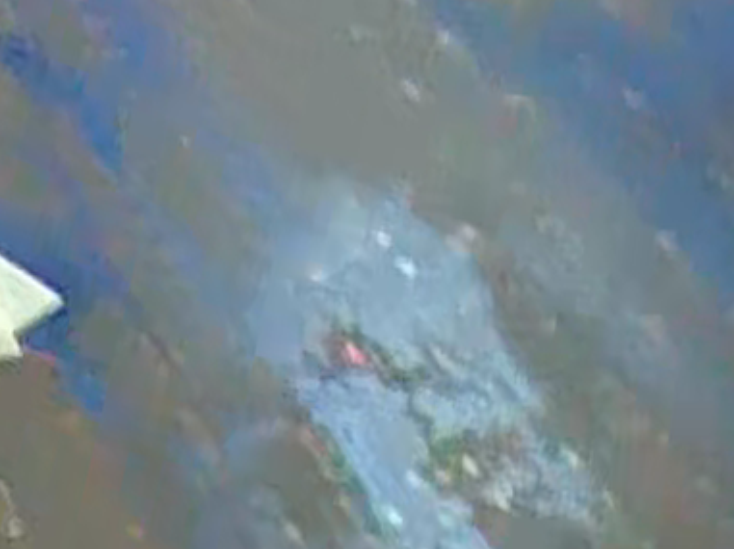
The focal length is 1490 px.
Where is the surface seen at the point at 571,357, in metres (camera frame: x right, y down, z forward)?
(0.131, 0.054, 0.971)

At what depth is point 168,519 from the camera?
0.712 meters

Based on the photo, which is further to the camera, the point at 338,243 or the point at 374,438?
the point at 338,243

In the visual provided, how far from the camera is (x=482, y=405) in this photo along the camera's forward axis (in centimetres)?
76.2

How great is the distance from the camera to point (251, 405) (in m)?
0.763

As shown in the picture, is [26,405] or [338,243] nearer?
[26,405]

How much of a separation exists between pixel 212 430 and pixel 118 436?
49 mm

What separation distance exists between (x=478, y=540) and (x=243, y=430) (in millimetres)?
134

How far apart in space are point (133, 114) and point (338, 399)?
13.27 inches

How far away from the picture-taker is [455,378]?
2.559 ft

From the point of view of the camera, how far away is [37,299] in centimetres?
79.9

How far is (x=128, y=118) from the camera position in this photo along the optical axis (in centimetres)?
102.1

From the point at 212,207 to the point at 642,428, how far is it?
31.8cm

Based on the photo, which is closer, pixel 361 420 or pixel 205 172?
pixel 361 420

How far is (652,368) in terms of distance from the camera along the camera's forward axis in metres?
0.964

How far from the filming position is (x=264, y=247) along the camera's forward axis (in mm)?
996

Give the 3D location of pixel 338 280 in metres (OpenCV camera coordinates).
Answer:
(-0.019, 0.004, 0.959)

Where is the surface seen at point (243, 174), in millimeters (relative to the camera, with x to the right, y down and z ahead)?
(-80, -65, 959)

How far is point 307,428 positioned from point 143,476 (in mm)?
90

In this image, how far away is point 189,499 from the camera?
717 millimetres

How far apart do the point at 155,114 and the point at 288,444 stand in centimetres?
33.7
